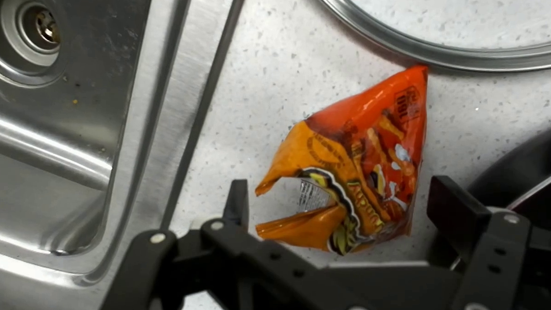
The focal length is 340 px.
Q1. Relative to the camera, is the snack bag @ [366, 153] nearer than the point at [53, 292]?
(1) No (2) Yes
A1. 2

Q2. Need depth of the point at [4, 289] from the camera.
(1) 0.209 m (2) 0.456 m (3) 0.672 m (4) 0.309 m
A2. 4

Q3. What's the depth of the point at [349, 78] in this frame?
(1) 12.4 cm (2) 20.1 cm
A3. 2

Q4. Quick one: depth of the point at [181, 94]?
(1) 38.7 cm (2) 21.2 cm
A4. 2

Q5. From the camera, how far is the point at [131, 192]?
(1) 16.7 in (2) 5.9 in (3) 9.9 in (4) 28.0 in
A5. 3

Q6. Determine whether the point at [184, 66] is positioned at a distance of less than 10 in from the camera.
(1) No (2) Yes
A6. 2

